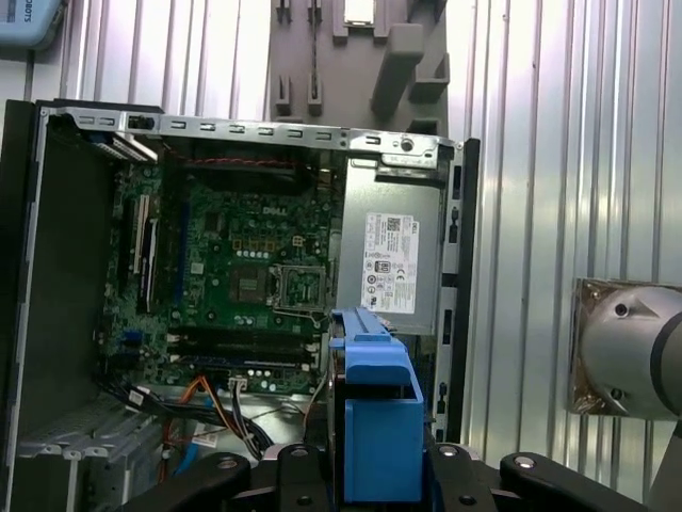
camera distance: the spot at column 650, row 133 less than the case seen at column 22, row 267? no
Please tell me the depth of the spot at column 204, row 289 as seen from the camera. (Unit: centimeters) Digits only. 46.8
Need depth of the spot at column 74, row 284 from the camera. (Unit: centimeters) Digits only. 38.9
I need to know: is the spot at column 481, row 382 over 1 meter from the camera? no
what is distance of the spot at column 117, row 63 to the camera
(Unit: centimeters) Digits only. 49.0
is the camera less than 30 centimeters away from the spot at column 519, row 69 no
